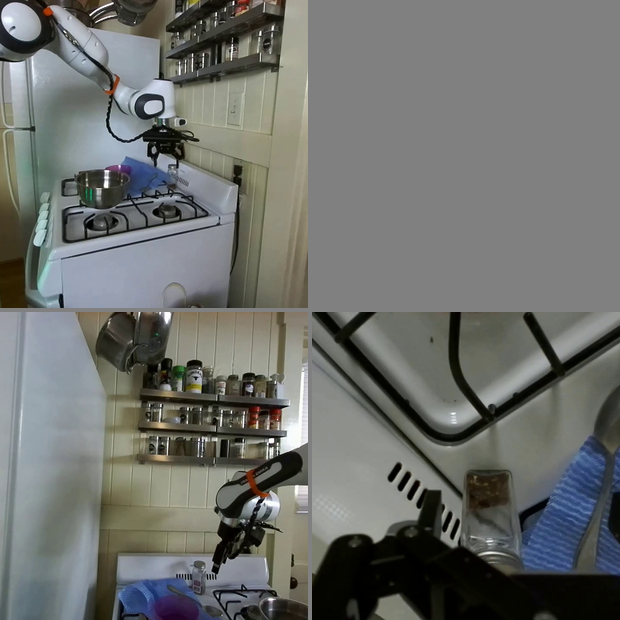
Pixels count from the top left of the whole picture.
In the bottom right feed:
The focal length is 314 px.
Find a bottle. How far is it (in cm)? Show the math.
Location: (488, 513)
Edges: (462, 523), (519, 520)
Apparent span = √((519 − 462)² + (523 − 520)²) = 57 px
Real span ≈ 4.2 cm
Depth = focal length × real span ÷ apparent span = 314 × 4.2 ÷ 57 = 23.1 cm
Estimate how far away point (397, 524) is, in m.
0.222
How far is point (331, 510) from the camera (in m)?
0.198
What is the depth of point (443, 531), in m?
0.262
